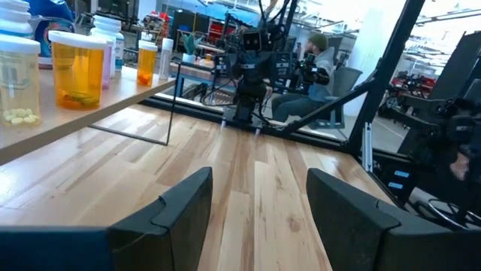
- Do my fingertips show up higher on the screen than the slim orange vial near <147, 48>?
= no
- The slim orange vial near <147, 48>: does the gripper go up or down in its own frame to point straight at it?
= up
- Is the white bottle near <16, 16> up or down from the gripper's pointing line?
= up
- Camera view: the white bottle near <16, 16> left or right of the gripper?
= left
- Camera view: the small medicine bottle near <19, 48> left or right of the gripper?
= left
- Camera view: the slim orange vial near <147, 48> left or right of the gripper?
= left
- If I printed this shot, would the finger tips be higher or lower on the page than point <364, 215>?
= higher
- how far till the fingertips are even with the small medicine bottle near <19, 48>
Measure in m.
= 0.080
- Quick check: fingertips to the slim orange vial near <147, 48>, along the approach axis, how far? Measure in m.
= 0.285
